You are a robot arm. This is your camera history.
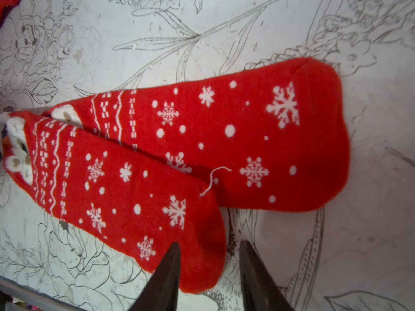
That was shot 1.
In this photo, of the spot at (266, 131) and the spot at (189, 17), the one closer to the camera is the spot at (266, 131).
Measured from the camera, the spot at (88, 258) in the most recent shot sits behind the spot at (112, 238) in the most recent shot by 1.0 inches.
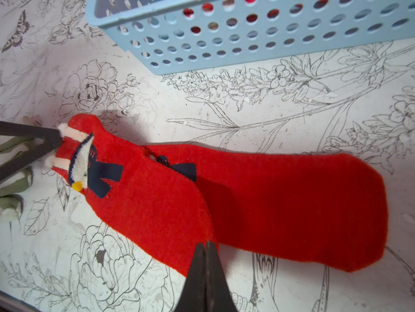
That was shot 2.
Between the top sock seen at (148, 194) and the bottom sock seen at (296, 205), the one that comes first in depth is the bottom sock.
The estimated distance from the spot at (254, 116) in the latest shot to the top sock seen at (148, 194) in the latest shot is 5.0 inches.
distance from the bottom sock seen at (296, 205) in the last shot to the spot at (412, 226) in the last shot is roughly 3.0 inches
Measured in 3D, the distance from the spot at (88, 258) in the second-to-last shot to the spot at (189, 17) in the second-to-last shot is 8.3 inches.
